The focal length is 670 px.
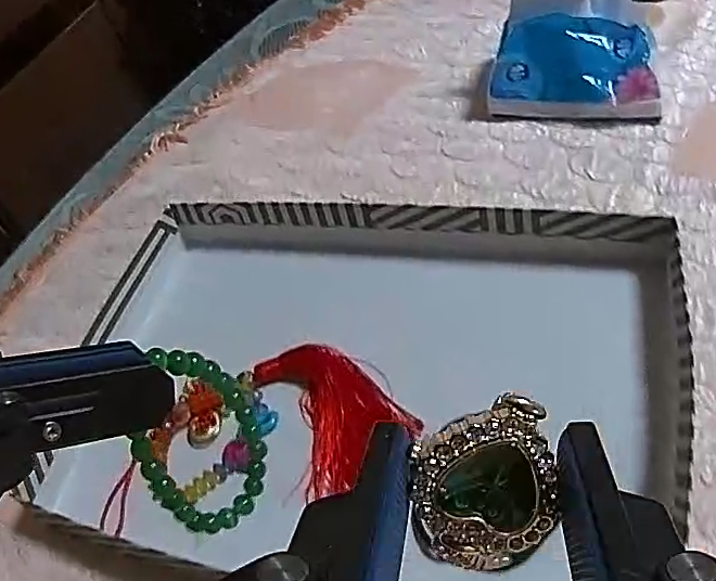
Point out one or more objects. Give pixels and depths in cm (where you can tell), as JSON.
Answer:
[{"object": "wooden chair", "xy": [10, 68], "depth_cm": 84.5}, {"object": "green stone", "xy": [487, 486], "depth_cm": 11.2}, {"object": "green bracelet", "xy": [221, 520]}]

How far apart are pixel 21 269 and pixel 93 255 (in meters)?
0.075

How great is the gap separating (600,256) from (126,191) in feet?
1.273

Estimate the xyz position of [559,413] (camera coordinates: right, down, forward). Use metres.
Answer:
(0.098, 0.061, 0.315)

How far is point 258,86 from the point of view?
610 mm

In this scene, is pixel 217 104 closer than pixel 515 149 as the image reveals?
No

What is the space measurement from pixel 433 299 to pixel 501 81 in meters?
0.198

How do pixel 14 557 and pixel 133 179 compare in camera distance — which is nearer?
pixel 14 557

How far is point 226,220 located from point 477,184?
172 millimetres

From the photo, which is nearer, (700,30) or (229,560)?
(229,560)

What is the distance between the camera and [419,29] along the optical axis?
62.4cm

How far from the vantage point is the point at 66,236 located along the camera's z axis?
1.720 ft

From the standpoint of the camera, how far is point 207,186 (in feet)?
1.692

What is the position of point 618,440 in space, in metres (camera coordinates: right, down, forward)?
(0.123, 0.073, 0.297)

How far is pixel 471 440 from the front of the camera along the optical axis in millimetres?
115

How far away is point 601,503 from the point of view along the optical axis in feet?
0.300

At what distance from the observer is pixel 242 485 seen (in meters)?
0.331

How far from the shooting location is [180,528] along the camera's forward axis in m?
0.323
